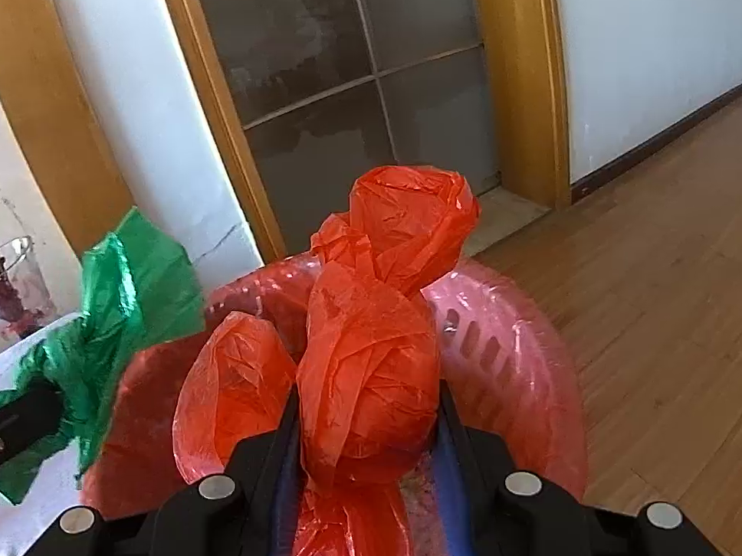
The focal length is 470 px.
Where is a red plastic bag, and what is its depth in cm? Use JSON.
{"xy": [369, 369], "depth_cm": 10.0}
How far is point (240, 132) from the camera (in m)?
0.89
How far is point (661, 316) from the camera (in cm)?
108.6
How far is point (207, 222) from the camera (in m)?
0.95
